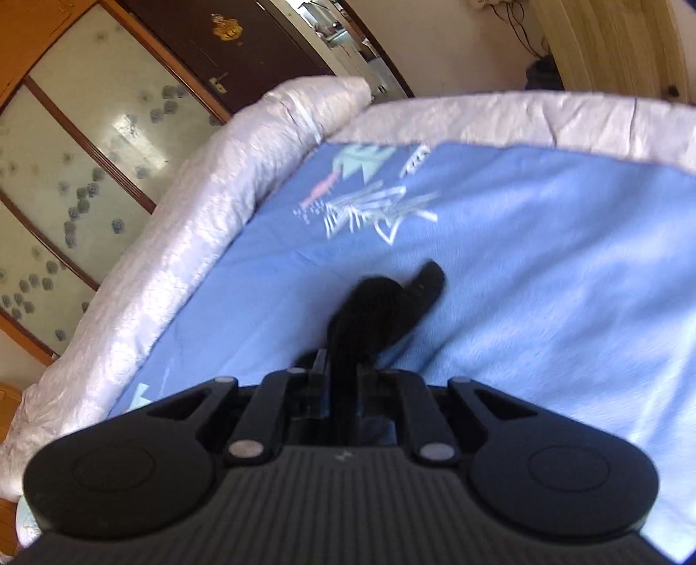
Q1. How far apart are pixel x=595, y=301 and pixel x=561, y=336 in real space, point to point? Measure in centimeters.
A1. 3.6 centimeters

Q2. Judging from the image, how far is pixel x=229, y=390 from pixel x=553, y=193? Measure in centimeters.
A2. 29.5 centimeters

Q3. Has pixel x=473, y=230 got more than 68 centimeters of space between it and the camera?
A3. no

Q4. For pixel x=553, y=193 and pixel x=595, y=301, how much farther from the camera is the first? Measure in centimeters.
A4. 7.2 centimeters

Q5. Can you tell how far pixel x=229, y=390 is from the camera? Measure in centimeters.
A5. 8.0 centimeters

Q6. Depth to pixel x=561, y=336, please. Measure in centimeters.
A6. 17.6 centimeters

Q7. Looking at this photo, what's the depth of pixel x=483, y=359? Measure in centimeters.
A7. 20.6 centimeters

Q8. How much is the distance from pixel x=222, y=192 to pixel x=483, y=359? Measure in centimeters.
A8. 60.2 centimeters

